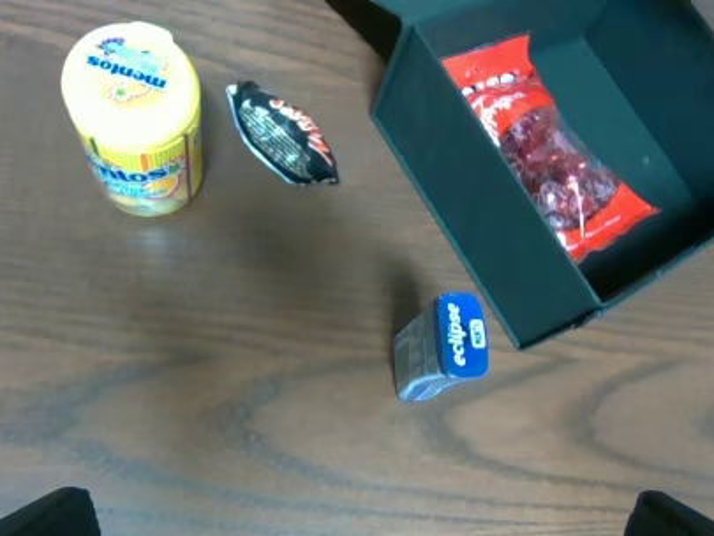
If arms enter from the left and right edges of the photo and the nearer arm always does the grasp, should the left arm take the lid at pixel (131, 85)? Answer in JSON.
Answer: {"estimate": "yes"}
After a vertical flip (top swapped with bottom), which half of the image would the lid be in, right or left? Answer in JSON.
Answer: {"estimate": "left"}
